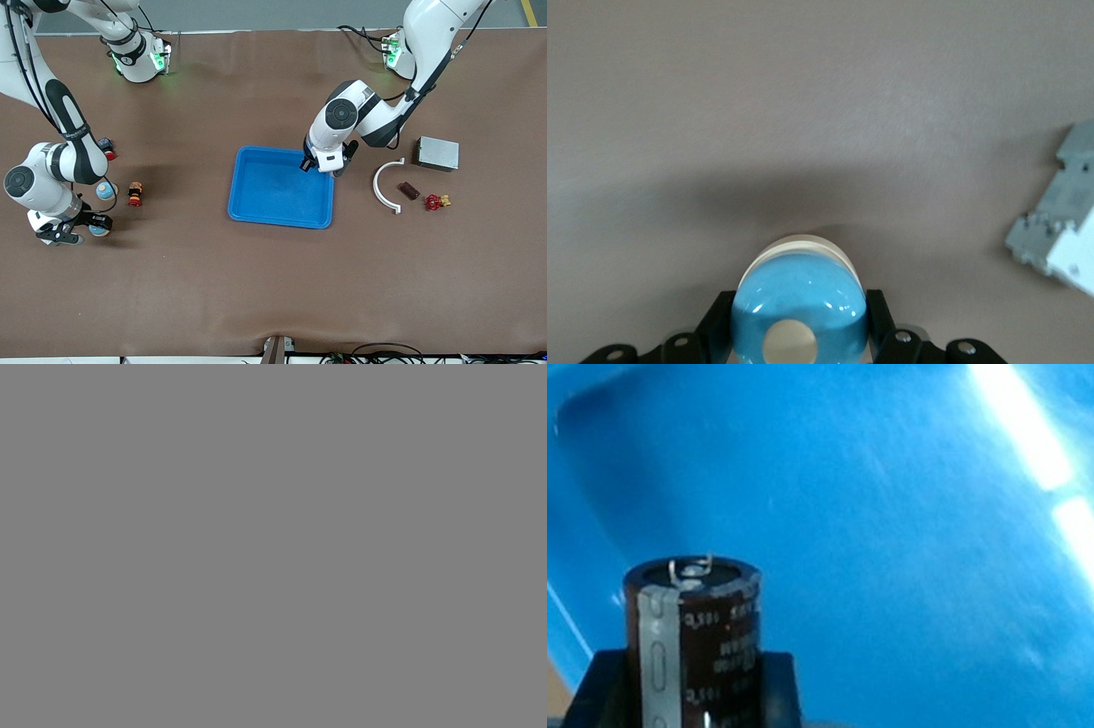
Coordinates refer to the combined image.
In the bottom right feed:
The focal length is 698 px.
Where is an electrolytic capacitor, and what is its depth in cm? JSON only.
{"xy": [696, 678], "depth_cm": 13.8}
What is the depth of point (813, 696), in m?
0.237
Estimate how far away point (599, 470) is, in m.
0.214
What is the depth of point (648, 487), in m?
0.215
